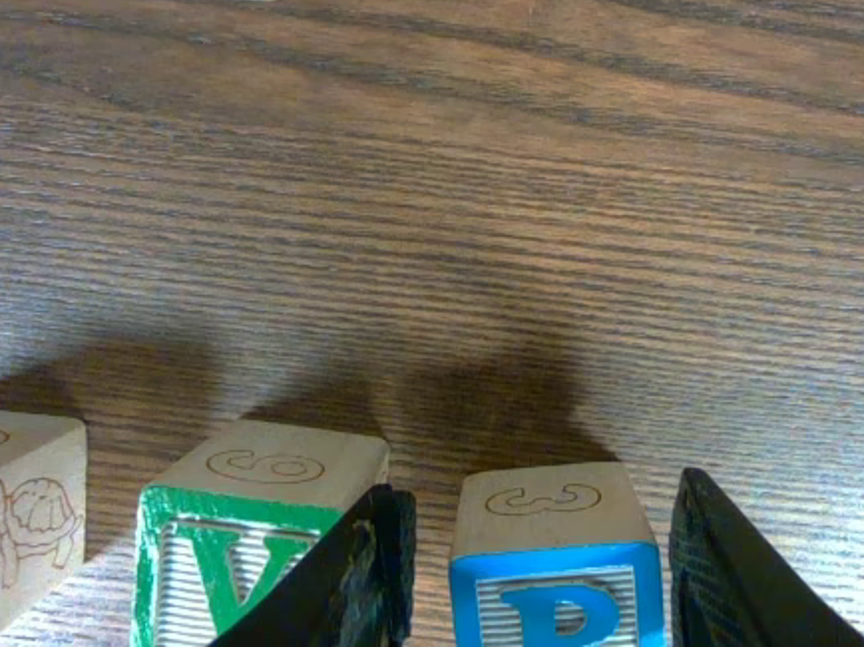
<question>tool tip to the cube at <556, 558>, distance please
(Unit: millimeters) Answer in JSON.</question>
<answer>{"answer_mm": 8}</answer>
